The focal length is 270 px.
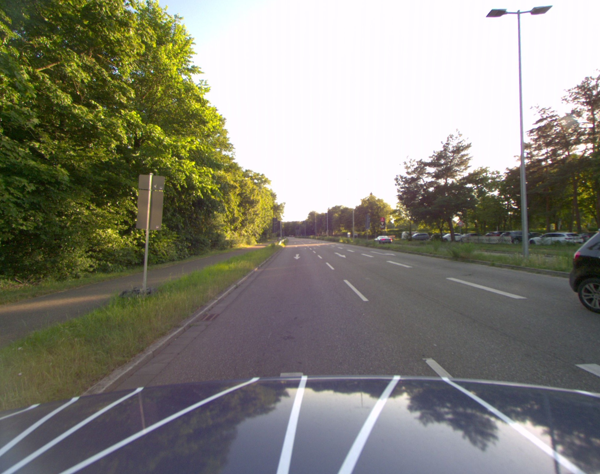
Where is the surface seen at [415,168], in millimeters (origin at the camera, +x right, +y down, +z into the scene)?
(16133, -9453, 37894)

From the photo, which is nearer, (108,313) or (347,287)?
(108,313)

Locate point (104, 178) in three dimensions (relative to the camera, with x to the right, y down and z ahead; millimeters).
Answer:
(-7268, -2183, 10372)

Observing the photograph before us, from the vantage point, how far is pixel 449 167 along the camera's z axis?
114 ft

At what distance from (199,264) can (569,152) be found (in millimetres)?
51741

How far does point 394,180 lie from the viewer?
3903 centimetres

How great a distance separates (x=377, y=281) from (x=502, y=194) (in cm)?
5081

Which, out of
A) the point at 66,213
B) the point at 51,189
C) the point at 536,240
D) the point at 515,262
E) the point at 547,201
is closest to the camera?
the point at 51,189

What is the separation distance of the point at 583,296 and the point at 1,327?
10.5 m

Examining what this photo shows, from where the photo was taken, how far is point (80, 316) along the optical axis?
579 centimetres

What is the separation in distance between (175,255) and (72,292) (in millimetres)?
7844

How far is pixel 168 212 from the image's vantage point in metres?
17.7

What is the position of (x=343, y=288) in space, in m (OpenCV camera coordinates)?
(1.36, 1.60, 8.38)

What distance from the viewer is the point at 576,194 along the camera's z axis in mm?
38336

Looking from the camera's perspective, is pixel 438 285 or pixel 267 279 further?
pixel 267 279

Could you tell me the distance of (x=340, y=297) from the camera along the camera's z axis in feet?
24.1

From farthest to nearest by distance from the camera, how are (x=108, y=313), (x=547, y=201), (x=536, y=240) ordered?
(x=547, y=201), (x=536, y=240), (x=108, y=313)

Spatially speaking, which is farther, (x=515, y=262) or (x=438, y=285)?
(x=515, y=262)

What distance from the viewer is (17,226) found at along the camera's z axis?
25.8ft

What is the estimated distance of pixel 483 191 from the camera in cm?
5980

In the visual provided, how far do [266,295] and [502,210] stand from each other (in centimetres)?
5382

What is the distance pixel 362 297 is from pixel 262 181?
194 feet

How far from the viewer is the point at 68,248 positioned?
9109 millimetres
